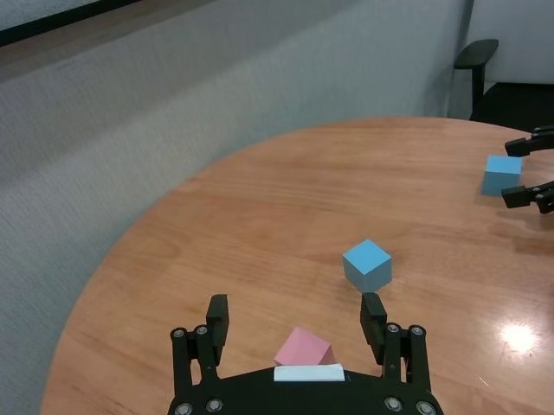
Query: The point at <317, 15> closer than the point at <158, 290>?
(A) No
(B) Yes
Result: A
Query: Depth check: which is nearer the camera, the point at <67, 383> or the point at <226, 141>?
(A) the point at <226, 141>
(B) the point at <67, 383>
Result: B
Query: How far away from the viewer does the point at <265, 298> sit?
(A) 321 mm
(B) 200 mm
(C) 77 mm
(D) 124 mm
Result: A
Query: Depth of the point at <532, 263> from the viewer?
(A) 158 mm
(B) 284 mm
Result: B
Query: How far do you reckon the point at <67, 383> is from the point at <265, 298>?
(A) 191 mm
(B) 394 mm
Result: A
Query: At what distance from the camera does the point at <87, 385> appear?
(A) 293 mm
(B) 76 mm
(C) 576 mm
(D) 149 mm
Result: A
